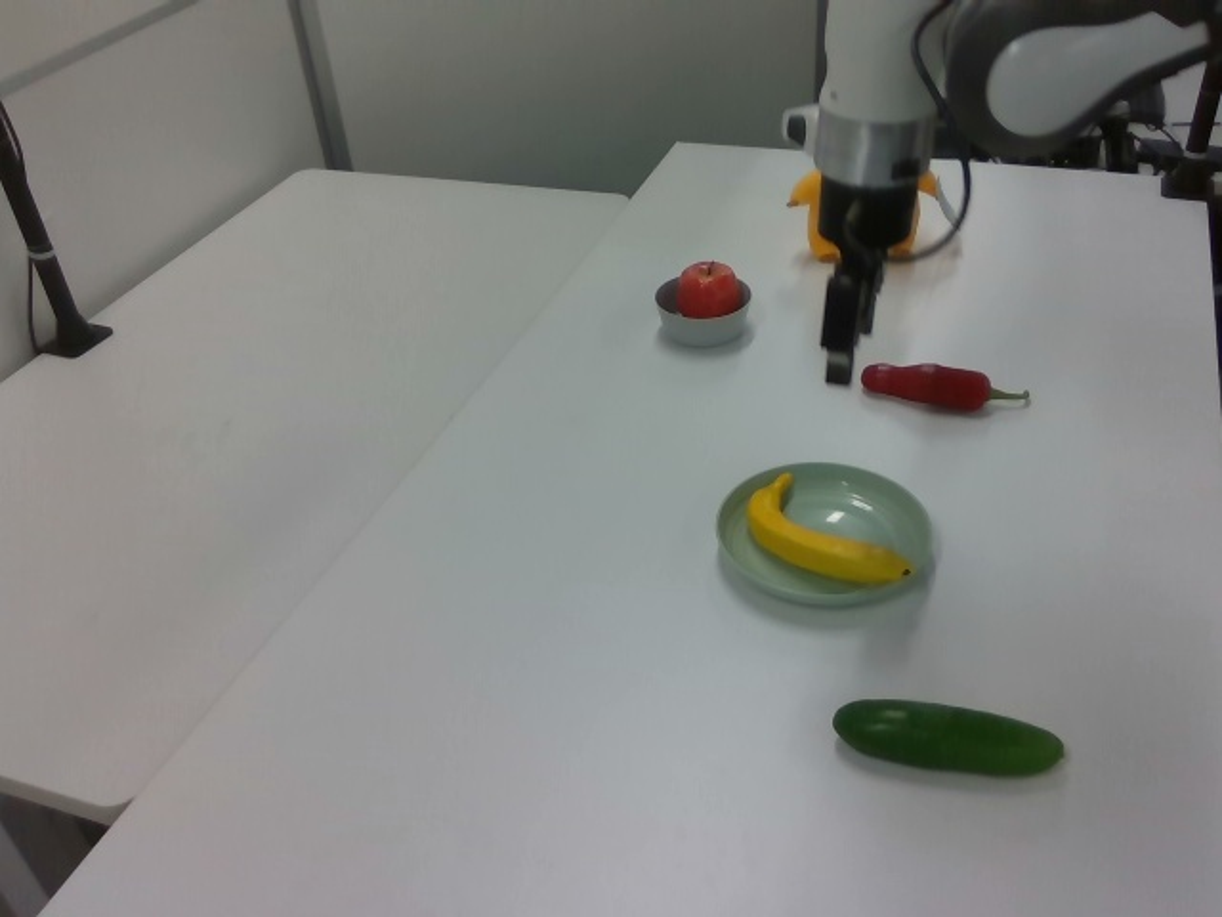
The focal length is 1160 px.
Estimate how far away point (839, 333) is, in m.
0.932
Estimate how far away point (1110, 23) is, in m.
0.719
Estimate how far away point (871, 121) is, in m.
0.852
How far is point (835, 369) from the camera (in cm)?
95.4
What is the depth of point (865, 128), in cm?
84.8
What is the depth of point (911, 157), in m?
0.864
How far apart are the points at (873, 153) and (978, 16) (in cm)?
12.5
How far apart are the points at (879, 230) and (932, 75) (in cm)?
11.9
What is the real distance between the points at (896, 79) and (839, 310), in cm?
17.5
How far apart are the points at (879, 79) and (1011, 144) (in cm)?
11.5
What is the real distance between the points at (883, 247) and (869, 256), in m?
0.019
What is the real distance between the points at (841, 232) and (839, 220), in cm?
0.9
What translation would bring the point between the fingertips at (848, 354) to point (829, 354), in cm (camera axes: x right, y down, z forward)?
-2.6, 0.4, -5.0
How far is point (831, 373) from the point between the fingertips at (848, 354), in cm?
5.8
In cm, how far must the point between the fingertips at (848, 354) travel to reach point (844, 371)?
5.8
